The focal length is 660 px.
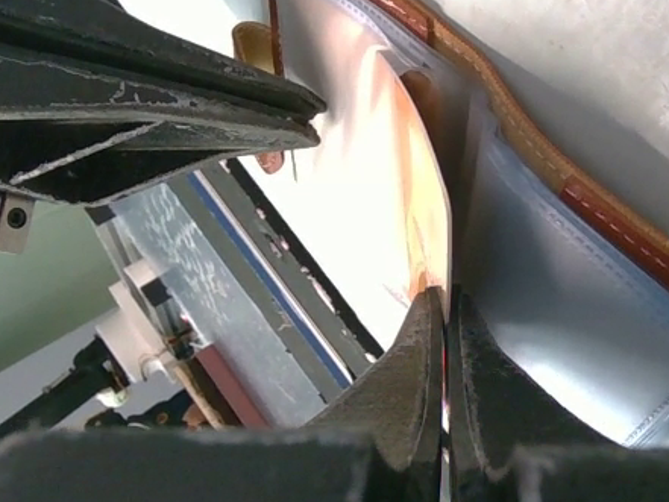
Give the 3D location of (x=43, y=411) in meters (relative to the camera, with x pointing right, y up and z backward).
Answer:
(-0.408, -0.229, -1.030)

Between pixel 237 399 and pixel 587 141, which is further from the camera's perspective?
pixel 237 399

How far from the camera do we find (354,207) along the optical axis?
19.9 cm

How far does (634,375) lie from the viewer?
0.384 ft

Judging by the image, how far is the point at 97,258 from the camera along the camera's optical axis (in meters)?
1.824

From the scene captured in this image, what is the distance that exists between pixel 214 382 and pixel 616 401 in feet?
2.023

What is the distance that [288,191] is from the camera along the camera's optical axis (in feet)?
0.834

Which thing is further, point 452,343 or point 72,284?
point 72,284

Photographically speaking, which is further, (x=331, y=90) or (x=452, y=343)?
(x=331, y=90)

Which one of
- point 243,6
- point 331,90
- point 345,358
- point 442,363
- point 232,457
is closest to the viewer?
point 232,457

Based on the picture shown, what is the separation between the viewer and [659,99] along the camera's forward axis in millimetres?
89

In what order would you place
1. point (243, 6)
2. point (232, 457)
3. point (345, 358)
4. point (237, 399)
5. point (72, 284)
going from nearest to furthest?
1. point (232, 457)
2. point (243, 6)
3. point (345, 358)
4. point (237, 399)
5. point (72, 284)

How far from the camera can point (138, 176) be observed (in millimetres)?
196

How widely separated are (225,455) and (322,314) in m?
0.275

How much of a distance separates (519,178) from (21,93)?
0.339ft

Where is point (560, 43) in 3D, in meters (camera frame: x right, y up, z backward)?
(0.036, 0.034, -0.100)

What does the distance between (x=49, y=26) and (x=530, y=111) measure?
10.3 cm

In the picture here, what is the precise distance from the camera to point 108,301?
2.007 meters

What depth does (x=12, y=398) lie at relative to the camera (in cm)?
197.3

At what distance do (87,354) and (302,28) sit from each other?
99.4 cm

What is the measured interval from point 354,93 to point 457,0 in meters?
0.046

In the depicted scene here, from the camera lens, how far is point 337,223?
0.737 feet

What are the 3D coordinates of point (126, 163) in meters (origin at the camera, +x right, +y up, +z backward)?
(-0.057, 0.025, -0.195)
